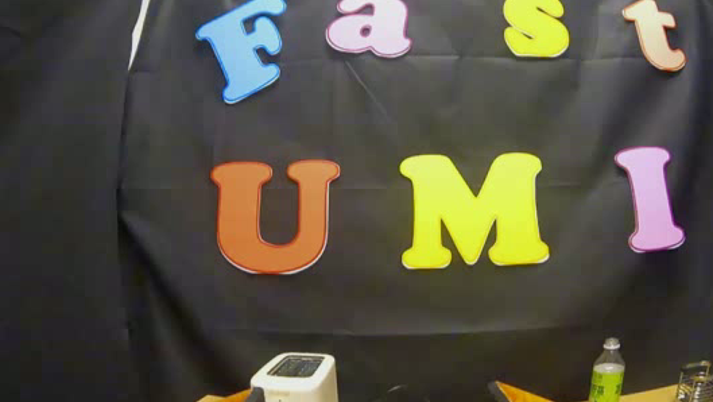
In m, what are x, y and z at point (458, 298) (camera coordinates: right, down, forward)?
(0.233, 0.254, 0.943)

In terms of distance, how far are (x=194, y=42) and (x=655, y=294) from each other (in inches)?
56.28

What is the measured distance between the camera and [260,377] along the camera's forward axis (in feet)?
2.099

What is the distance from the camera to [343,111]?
1045mm

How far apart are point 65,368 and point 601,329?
1.217 m

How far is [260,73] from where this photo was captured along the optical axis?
106.1 cm

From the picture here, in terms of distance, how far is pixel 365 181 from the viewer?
3.343 feet

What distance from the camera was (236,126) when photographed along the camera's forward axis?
3.457ft

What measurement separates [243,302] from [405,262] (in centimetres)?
39.7

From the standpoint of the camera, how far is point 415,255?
3.189ft

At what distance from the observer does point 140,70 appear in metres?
1.045

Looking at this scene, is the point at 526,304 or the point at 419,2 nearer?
the point at 526,304

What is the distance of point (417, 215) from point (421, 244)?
0.256ft

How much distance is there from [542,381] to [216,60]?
1248 millimetres

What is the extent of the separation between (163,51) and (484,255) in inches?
41.21

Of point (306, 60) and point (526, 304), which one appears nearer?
point (526, 304)

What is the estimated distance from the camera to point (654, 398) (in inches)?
26.03

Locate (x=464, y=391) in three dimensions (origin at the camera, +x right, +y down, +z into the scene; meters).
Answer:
(0.244, 0.500, 0.884)

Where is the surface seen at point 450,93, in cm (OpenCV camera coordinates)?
(23.4, -30.6, 103.1)

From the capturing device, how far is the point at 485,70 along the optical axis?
103.0 centimetres
